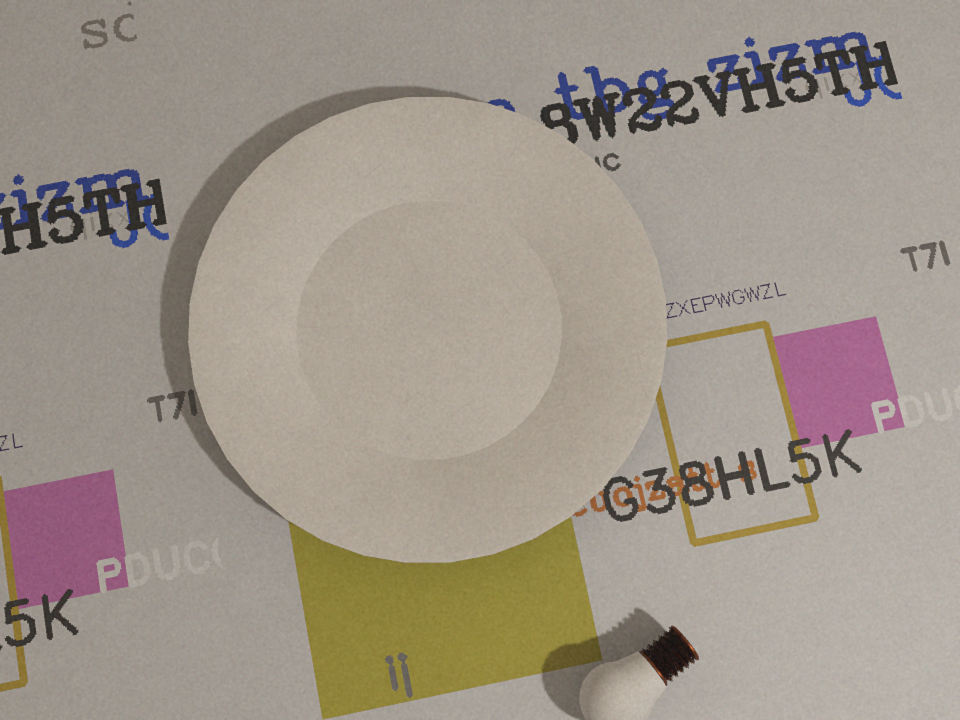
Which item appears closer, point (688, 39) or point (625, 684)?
point (625, 684)

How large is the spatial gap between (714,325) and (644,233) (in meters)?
0.049

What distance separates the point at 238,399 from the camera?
486mm

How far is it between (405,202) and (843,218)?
0.187 m

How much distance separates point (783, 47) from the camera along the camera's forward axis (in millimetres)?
533

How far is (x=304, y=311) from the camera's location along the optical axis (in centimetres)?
50.3

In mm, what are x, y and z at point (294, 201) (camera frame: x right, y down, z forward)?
(-77, -66, 504)

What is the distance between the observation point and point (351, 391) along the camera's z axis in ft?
1.629

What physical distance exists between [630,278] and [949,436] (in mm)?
147

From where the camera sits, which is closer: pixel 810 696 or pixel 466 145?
pixel 810 696

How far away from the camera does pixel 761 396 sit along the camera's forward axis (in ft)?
1.646

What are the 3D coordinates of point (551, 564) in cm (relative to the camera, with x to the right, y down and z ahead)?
(2.9, 8.2, 48.8)

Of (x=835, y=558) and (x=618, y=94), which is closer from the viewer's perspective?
(x=835, y=558)

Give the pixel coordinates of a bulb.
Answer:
[635, 679]

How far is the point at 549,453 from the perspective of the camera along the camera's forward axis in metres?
0.486

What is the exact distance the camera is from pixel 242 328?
19.43 inches

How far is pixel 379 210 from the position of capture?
0.512 metres

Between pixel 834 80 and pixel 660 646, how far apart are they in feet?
0.838
